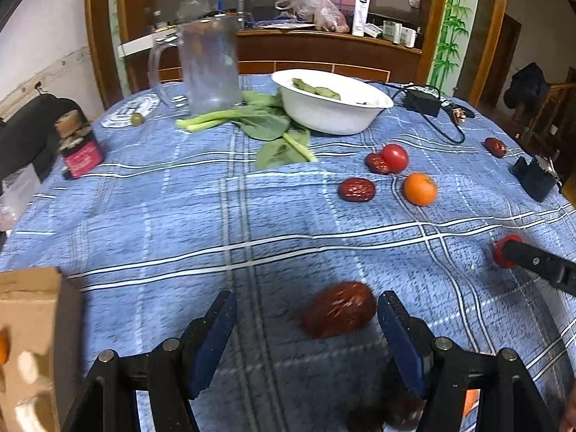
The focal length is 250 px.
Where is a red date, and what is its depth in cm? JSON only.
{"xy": [339, 310], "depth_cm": 12.8}
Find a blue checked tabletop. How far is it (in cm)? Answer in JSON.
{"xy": [150, 216], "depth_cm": 18.0}
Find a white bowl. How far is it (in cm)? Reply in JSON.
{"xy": [333, 115], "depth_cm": 24.0}
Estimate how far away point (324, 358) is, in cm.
12.8
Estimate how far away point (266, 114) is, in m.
0.27
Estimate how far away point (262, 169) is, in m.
0.23
